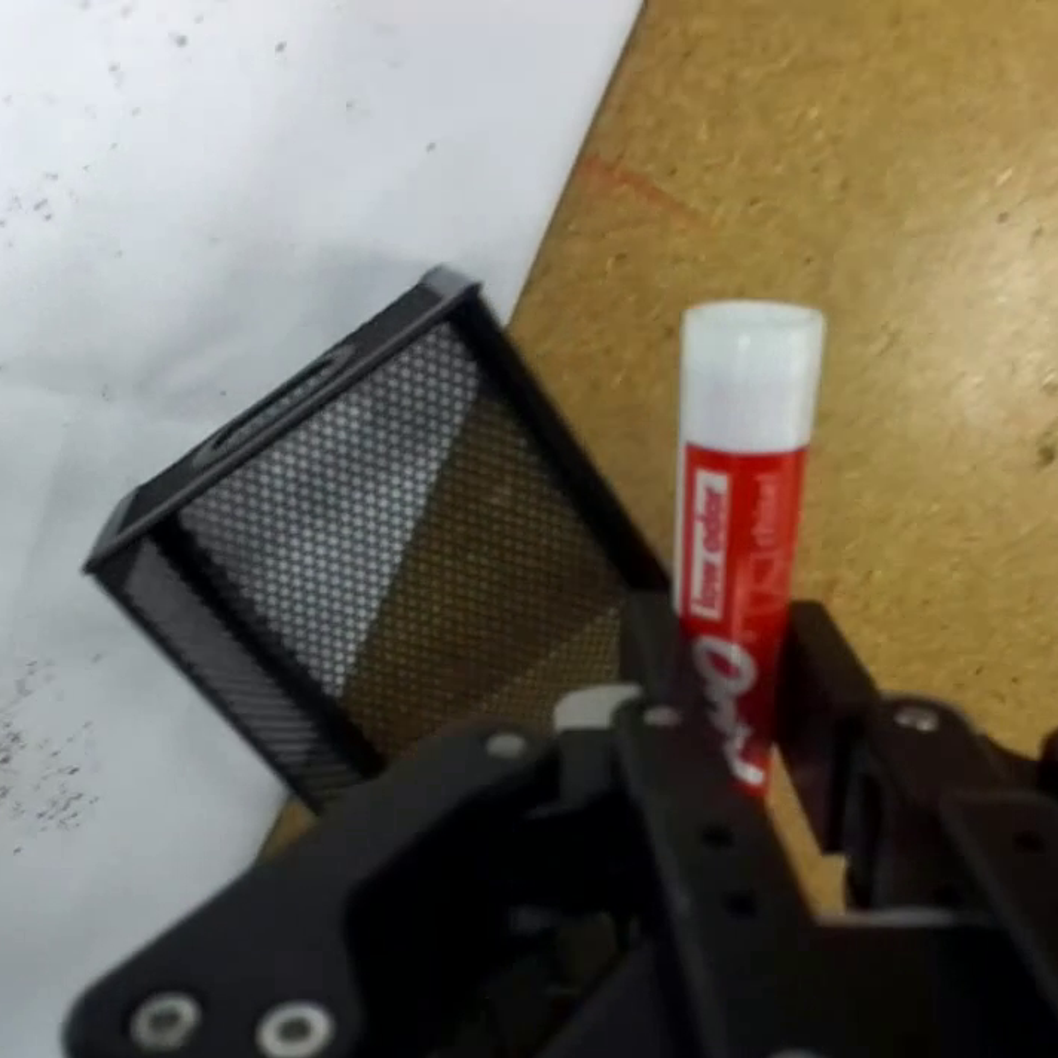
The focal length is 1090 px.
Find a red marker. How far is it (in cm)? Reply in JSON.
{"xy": [745, 535], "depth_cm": 14.9}
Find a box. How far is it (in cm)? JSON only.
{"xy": [217, 678], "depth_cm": 26.8}
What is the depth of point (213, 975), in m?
0.086
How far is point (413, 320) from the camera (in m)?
0.246
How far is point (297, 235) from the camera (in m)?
0.261
